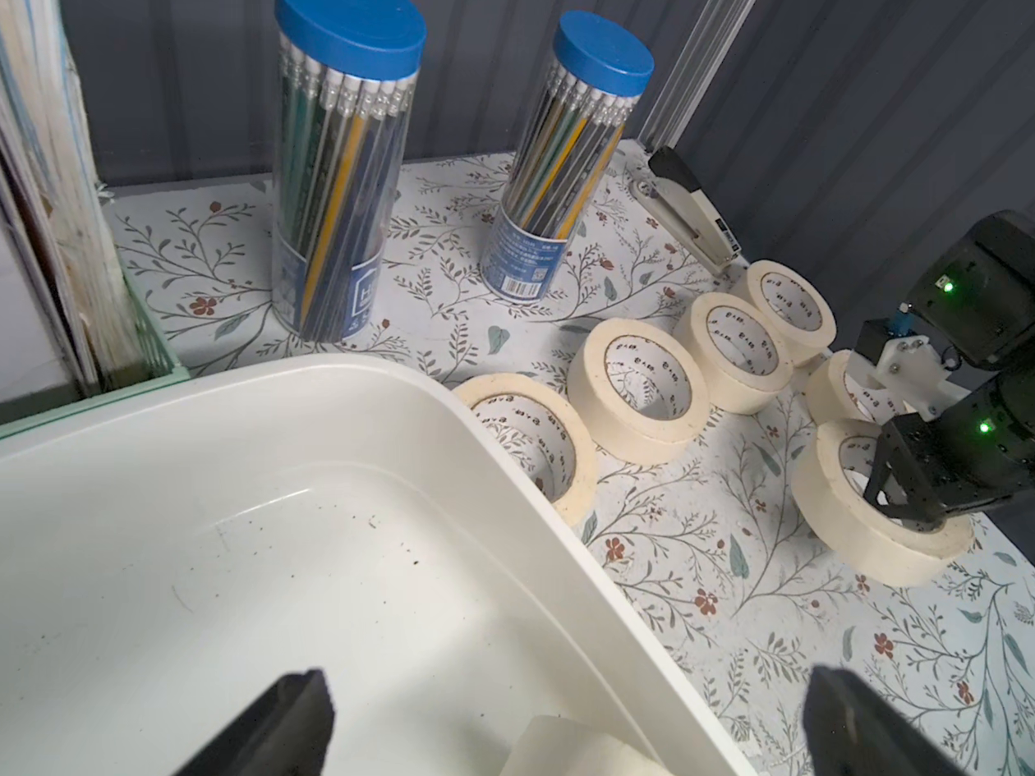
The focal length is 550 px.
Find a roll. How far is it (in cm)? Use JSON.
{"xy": [531, 418], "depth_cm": 40.0}
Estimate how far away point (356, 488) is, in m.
0.340
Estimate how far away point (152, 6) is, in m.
0.351
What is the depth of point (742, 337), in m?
0.557
